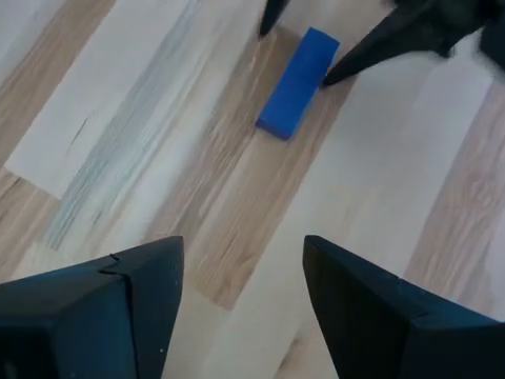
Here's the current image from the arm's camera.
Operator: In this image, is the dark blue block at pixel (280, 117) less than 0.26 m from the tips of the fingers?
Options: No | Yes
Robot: Yes
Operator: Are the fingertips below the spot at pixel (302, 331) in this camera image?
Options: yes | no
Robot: no
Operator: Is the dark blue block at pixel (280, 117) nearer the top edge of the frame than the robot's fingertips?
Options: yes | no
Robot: yes
